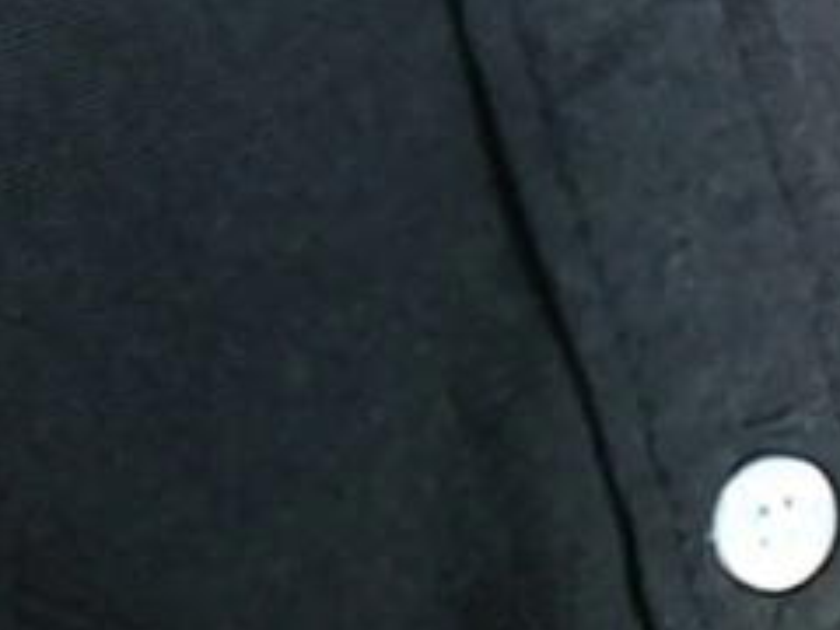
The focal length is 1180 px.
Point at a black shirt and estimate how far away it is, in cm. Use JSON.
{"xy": [197, 75], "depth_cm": 8.6}
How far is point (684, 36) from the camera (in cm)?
11.3
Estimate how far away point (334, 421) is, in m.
0.091
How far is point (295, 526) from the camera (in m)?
0.088
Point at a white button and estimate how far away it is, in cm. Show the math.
Location: (775, 530)
Edges: (764, 588), (786, 457)
Size in the image = √((786 - 764)² + (588 - 457)²) = 133 px
Physical size ≈ 1.4 cm
Distance = focal length · physical size / size in the image = 1180 · 1.4 / 133 = 12.4 cm
